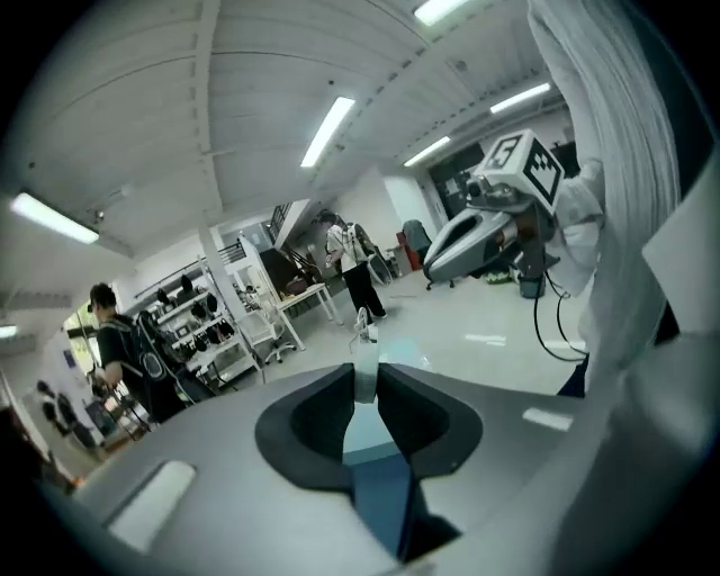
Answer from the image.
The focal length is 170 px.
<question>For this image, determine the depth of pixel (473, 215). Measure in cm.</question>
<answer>17.3 cm.</answer>
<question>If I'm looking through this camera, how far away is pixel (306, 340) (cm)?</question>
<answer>254.2 cm.</answer>
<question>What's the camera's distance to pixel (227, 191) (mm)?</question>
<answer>2028 mm.</answer>
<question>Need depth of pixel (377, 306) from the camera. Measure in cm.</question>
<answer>216.2 cm.</answer>
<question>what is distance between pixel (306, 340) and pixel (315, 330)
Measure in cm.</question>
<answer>27.6 cm.</answer>
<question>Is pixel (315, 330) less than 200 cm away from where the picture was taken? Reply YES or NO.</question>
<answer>NO.</answer>
